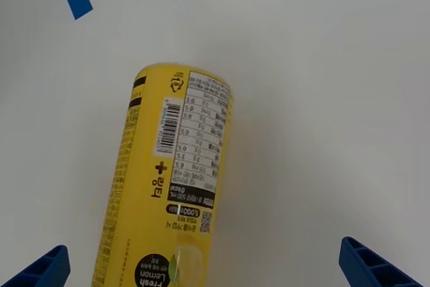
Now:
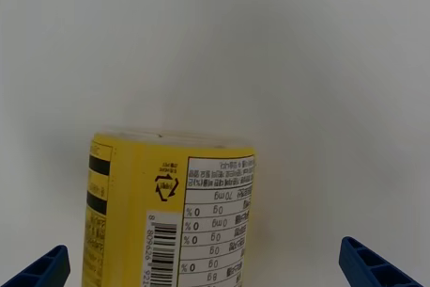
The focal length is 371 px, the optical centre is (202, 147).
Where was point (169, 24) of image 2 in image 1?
[187, 40]
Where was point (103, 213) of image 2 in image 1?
[139, 104]
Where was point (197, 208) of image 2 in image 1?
[193, 98]
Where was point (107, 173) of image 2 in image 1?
[144, 82]
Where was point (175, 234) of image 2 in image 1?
[178, 111]
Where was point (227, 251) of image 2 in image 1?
[209, 132]
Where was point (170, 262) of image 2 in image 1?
[174, 126]
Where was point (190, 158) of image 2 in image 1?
[191, 71]
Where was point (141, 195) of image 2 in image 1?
[162, 89]
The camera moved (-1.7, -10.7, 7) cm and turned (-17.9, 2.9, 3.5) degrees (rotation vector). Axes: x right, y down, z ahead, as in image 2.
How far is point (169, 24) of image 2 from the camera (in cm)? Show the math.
Match in image 1: (187, 40)
Lens distortion: small
With the camera's turn undone = (187, 40) rotated by (17.9, -2.9, -3.5) degrees = (153, -102)
Parallax in y = -102 - 24 = -126 px
Pixels from centre = -102 - 147 = -249 px
Depth = (focal length * move down - pixels from centre * move ahead) / parallax = (371 * (-10.7) - (-249) * 7) / (-126) = (-3969.7 - (-1743)) / (-126) = -2226.7 / (-126) = 17.7 cm
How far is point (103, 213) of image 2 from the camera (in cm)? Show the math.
Match in image 1: (139, 104)
Lens distortion: small
With the camera's turn undone = (139, 104) rotated by (17.9, -2.9, -3.5) degrees = (106, -18)
Parallax in y = -18 - 213 = -231 px
Pixels from centre = -18 - 147 = -165 px
Depth = (focal length * move down - pixels from centre * move ahead) / parallax = (371 * (-10.7) - (-165) * 7) / (-231) = (-3969.7 - (-1155)) / (-231) = -2814.7 / (-231) = 12.2 cm
